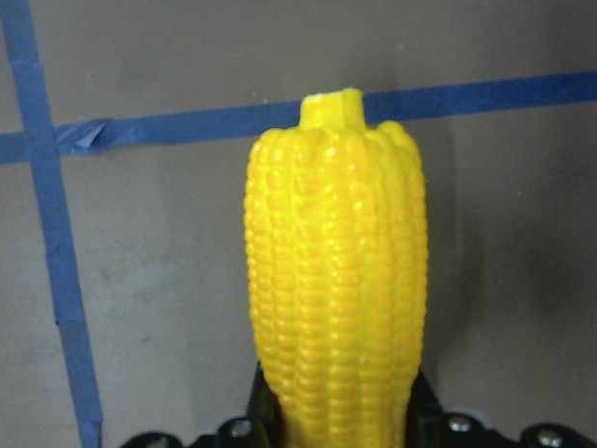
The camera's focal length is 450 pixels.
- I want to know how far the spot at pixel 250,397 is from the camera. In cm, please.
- 13.3 cm
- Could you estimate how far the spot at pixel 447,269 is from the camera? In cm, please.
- 16.0 cm
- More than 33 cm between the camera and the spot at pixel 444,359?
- No
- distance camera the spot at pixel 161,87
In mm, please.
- 150 mm
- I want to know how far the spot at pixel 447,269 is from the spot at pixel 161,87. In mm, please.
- 116 mm
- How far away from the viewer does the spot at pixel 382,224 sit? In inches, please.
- 4.4 in
